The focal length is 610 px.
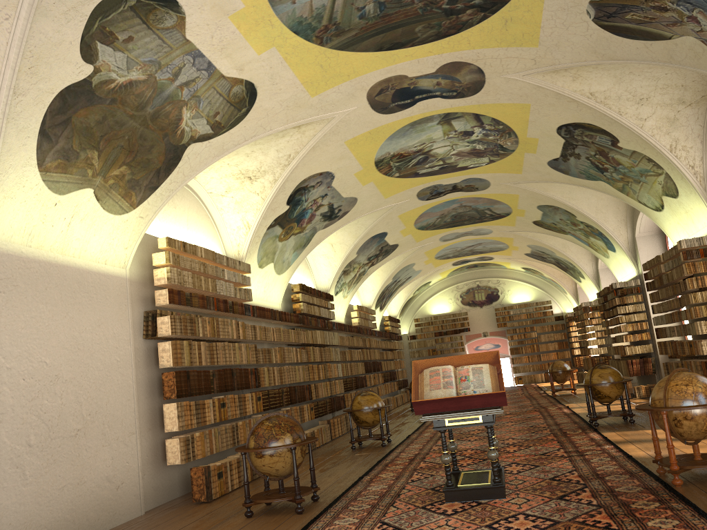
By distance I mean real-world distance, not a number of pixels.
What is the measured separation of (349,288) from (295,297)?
658 cm

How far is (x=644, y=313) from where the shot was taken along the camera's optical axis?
20080 mm

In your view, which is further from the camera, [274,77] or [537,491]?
[274,77]

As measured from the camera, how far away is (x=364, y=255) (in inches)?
944

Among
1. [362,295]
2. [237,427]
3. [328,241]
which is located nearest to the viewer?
[237,427]

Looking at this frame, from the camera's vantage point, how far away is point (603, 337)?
94.8 ft

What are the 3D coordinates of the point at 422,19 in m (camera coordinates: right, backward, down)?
(1.15, -10.10, -4.25)

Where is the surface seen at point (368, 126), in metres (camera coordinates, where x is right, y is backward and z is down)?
(0.34, -13.89, -3.42)

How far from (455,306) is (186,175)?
97.4ft

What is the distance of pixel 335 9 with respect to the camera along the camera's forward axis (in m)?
9.41

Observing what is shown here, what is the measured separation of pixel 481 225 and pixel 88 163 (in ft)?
64.1

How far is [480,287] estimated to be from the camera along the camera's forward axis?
3897 cm

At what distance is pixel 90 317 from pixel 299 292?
32.7ft

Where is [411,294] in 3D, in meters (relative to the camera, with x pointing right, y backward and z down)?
(3.55, -37.69, 1.05)

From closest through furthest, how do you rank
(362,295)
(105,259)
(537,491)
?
(537,491) → (105,259) → (362,295)

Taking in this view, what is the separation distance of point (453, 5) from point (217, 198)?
720 centimetres

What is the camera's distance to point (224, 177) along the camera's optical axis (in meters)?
14.0

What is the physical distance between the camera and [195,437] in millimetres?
11196

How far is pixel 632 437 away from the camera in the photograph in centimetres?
1210

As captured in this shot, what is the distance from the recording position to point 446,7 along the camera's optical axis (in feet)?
32.1

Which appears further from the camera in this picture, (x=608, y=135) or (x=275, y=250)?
(x=275, y=250)

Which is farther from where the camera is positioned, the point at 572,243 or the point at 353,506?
the point at 572,243

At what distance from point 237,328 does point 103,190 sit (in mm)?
4937
